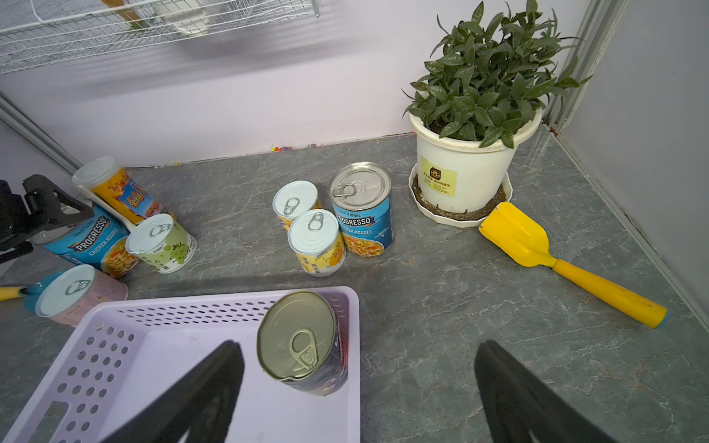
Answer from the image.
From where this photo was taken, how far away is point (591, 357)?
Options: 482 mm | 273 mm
273 mm
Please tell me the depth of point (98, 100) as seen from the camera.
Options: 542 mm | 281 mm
542 mm
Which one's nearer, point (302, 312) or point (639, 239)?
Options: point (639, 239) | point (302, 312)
point (302, 312)
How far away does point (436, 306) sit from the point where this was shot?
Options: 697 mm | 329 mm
329 mm
